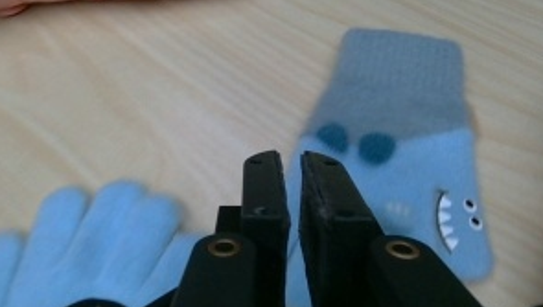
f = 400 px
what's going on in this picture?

a black robot gripper is over a light wooden surface where a light blue fingered glove and a blue and grey mitten with a toothy cartoon face are lying.

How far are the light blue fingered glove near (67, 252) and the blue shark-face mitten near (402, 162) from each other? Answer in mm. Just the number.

137

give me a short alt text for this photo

gripper above blue glove and cartoon-face mitten

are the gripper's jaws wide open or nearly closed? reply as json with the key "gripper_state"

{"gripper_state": "nearly closed"}

